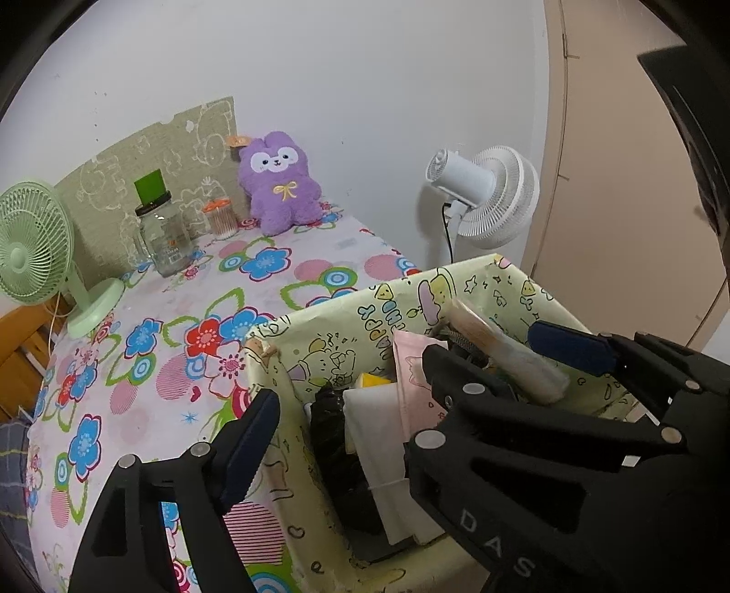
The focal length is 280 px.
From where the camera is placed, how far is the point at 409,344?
164 mm

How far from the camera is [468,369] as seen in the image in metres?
0.094

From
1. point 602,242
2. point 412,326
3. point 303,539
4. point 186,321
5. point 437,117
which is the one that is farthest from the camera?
point 602,242

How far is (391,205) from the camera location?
2.372ft

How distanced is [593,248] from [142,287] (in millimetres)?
1322

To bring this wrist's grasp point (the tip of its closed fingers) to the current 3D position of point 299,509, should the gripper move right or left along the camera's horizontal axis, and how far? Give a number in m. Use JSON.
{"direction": "left", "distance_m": 0.027}

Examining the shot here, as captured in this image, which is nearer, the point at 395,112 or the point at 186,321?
the point at 186,321

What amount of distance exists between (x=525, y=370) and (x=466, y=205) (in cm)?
59.7

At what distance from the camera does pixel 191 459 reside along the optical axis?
0.216 ft

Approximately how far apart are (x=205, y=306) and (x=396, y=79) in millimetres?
647

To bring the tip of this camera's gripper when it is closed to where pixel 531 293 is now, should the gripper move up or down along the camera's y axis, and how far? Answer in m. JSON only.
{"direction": "up", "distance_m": 0.053}

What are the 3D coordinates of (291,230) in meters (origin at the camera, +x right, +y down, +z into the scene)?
(-0.138, -0.159, 0.475)

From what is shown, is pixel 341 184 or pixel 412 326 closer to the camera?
pixel 412 326

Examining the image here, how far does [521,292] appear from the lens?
182 millimetres

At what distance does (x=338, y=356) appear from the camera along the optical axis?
0.616 ft

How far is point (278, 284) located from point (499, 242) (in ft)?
1.720

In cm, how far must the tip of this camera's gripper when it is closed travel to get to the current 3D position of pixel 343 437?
5.2

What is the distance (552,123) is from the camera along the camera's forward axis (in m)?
0.678

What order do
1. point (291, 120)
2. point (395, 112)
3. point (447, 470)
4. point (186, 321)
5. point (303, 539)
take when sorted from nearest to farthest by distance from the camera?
point (447, 470), point (303, 539), point (186, 321), point (291, 120), point (395, 112)

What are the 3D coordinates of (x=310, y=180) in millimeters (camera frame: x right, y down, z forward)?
(-107, -257, 469)

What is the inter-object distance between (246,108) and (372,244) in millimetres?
399

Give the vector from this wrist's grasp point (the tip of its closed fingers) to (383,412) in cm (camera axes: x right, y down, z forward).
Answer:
(0.8, 1.2, 0.6)

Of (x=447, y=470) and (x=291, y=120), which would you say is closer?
(x=447, y=470)

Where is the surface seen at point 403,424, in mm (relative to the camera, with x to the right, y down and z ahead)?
(17, 52, 130)

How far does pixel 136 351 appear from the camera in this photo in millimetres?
283

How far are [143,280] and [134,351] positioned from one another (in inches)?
8.56

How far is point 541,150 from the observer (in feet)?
2.563
